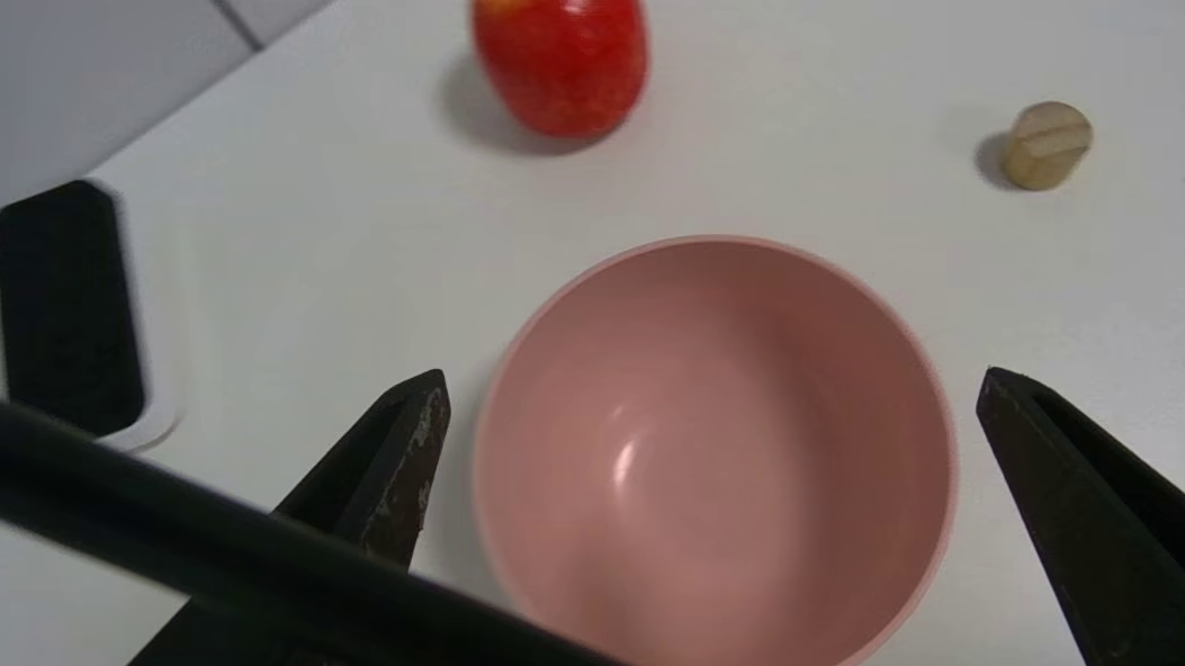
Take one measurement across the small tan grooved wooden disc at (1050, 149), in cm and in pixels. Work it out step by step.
True span ~ 3.1 cm
Opposite edges: (1012, 127), (1076, 164)
Apparent span = sqrt((1076 - 1012)**2 + (164 - 127)**2) = 74 px
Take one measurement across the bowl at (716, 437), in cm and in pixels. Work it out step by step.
True span ~ 14.8 cm
Opposite edges: (499, 363), (940, 555)
Apparent span = sqrt((940 - 499)**2 + (555 - 363)**2) = 481 px
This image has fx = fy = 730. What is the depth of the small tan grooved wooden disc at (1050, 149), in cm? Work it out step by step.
Distance = focal length * true span / apparent span = 730 * 3.1 / 74 = 30.6 cm
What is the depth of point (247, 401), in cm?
32.7
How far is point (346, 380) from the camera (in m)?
0.325
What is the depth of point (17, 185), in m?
0.357
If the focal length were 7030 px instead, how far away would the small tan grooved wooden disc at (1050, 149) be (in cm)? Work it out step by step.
Distance = focal length * true span / apparent span = 7030 * 3.1 / 74 = 294.5 cm
